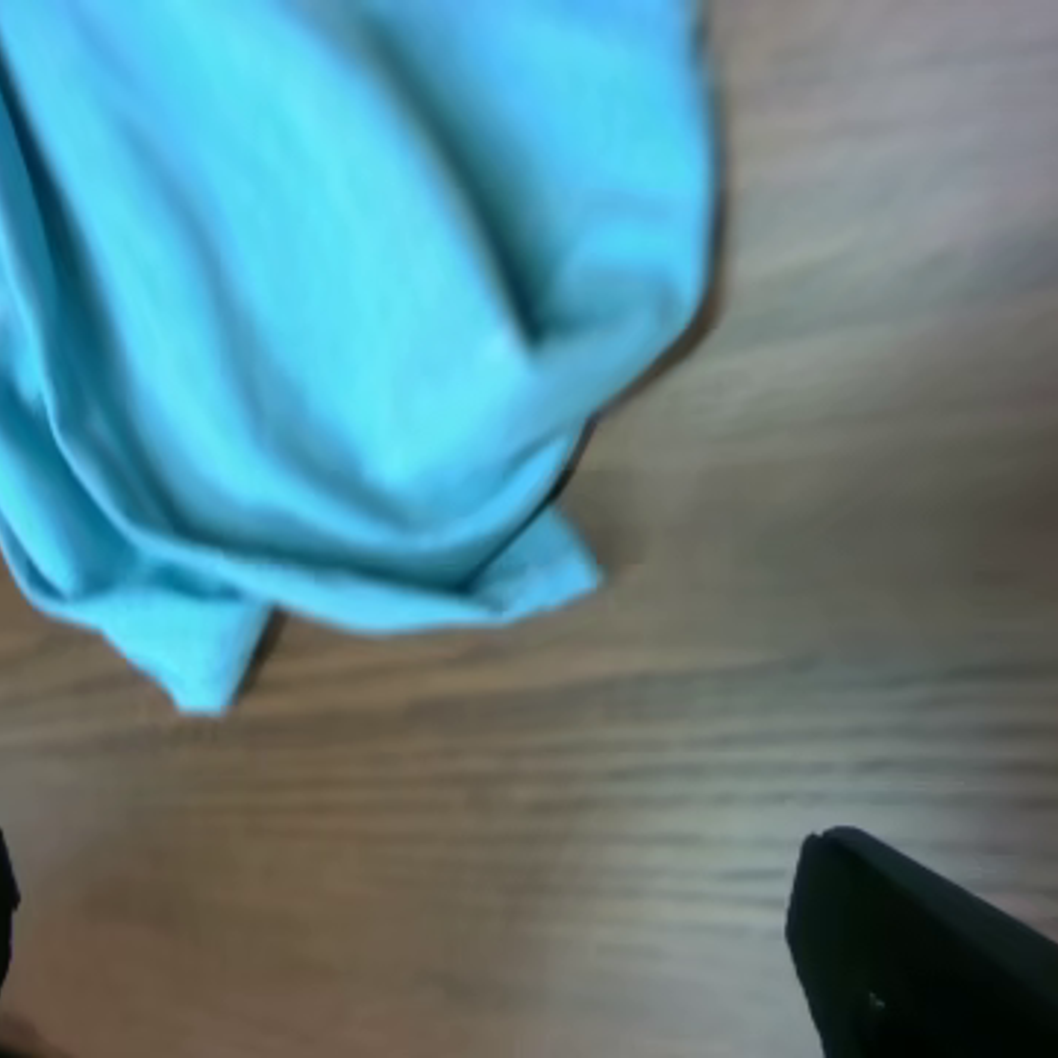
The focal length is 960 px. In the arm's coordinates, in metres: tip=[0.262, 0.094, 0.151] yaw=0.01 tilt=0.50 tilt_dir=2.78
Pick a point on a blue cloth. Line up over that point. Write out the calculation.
Blue cloth: pixel (295, 233)
Where the gripper would land: (703, 520)
Gap right in the image ≈ -0.101 m
Gap up in the image ≈ 0.068 m
Image right, in the arm's axes = (cos(yaw), sin(yaw)) = (cos(0.01), sin(0.01)) = (1.000, 0.010)
Image up, in the arm's axes = (-sin(yaw), cos(yaw)) = (-0.010, 1.000)
Move = gap right * image right + gap up * image up = -0.101 * (1.000, 0.010) + 0.068 * (-0.010, 1.000) = (-0.102, 0.067) m
Target = tip + move = (0.262, 0.094) + (-0.102, 0.067) = (0.160, 0.161) m
Length of the move = sqrt((-0.102)^2 + 0.067^2) = 0.122 m
Lined up already (within 0.02 m)? 0.122 >= 0.02, so no
